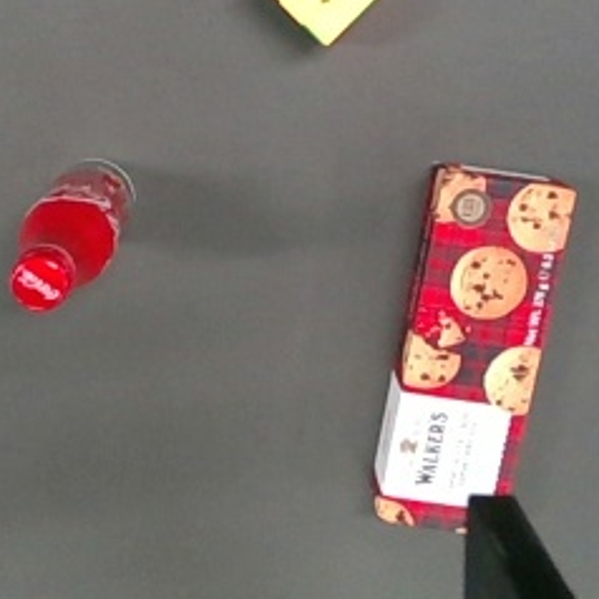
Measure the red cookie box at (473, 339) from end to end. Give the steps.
Actual span ≈ 23.8 cm
Edge pixels: (436, 524), (507, 171)
Span in pixels = √((507 - 436)² + (524 - 171)²) = 360 px
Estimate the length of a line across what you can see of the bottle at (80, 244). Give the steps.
Actual span ≈ 4.9 cm
Edge pixels: (36, 207), (105, 265)
Span in pixels = √((105 - 36)² + (265 - 207)²) = 90 px
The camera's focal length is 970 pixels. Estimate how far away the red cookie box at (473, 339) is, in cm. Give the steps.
Depth = focal length · actual span / span in pixels = 970 · 23.8 / 360 = 64.1 cm
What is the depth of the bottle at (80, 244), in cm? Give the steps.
Depth = focal length · actual span / span in pixels = 970 · 4.9 / 90 = 52.8 cm
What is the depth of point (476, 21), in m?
0.612
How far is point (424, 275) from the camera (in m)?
0.606
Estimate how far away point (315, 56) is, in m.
0.617
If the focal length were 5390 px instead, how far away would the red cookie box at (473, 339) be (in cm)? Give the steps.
Depth = focal length · actual span / span in pixels = 5390 · 23.8 / 360 = 356.3 cm
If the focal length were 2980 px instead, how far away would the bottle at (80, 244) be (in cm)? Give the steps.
Depth = focal length · actual span / span in pixels = 2980 · 4.9 / 90 = 162.2 cm
